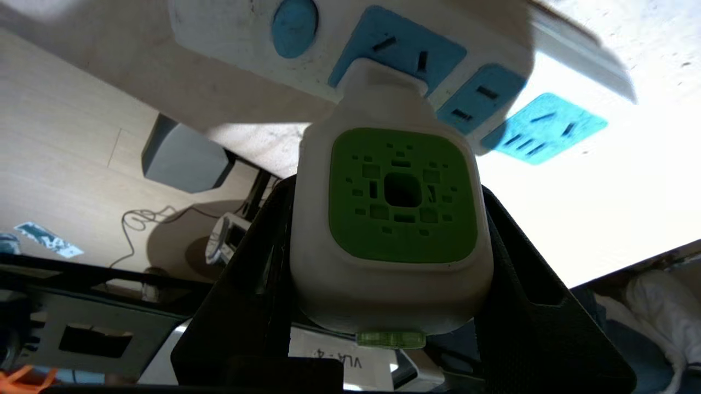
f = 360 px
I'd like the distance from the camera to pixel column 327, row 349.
40.8 cm.
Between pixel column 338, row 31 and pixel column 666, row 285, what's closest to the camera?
Pixel column 338, row 31.
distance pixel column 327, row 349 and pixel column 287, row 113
31.5 cm.
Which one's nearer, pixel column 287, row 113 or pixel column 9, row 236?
Pixel column 287, row 113.
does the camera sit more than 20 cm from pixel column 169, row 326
Yes.
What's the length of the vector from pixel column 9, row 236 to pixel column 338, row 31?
191.0 cm.
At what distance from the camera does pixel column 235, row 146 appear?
19.5 cm.
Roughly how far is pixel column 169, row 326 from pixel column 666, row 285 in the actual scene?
176.1 cm.
